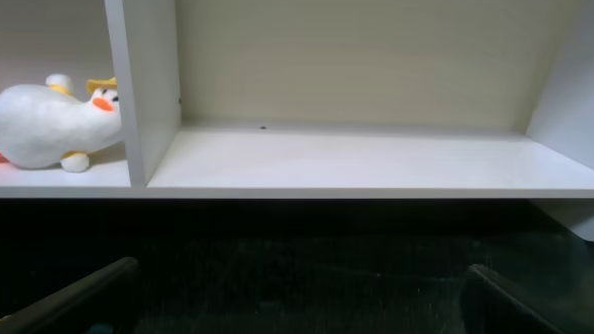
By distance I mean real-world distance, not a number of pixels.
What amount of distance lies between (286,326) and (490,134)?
1.358 feet

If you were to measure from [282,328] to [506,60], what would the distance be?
0.466 meters

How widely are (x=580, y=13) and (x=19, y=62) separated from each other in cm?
70.4

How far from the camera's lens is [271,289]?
12.60 inches

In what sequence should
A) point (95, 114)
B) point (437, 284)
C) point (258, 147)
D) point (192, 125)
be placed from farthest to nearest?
point (192, 125) > point (258, 147) > point (437, 284) > point (95, 114)

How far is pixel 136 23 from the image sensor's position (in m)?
0.271

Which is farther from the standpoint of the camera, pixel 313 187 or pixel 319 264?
pixel 319 264

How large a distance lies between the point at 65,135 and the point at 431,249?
1.310 feet

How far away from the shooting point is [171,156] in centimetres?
35.9

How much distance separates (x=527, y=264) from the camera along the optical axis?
382mm

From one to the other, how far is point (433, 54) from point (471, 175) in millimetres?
188

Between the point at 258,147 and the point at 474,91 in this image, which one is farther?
the point at 474,91

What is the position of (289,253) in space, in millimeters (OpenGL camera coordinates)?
(-8, -96, -370)

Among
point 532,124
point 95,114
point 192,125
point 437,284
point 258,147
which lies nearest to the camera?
point 95,114

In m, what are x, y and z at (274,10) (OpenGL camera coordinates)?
(-0.029, 0.197, -0.416)

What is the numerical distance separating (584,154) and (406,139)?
230 mm

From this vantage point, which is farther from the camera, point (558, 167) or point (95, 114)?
point (558, 167)

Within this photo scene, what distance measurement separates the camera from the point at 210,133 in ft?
1.400

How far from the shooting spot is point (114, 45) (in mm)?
248

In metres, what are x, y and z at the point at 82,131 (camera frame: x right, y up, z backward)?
(-0.194, 0.032, -0.302)

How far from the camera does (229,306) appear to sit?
0.982ft

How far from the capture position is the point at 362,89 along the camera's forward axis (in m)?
0.474

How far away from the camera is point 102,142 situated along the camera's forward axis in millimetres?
317
